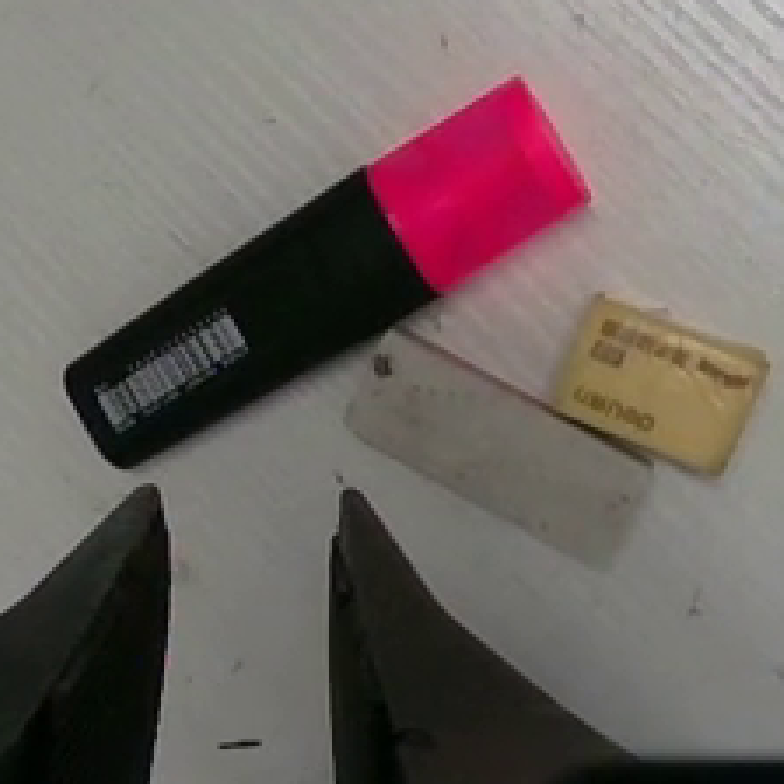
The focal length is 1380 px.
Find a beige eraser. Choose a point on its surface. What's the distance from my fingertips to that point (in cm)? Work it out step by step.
Where the fingertips would meet: pixel (247, 520), depth ≈ 14.9 cm
Beige eraser: pixel (673, 390), depth ≈ 23.9 cm
Forward = object depth - fingertip depth = 23.9 - 14.9 = 9.0 cm
Right of the fingertips ≈ 7.0 cm
Down from the fingertips ≈ -1.3 cm
Distance = √(forward² + right² + down²) = √(9.0² + 7.0² + (-1.3)²) = 11.5 cm
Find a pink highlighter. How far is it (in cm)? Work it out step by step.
Position in the image: (449, 204)
Edges: (86, 421), (558, 138)
Size in the image = √((558 - 86)² + (421 - 138)²) = 550 px
True size ≈ 10.4 cm
Depth = focal length × true size / size in the image = 1380 × 10.4 / 550 = 26.1 cm
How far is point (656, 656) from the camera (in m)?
0.26
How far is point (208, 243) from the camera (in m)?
0.27
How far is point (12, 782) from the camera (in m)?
0.08
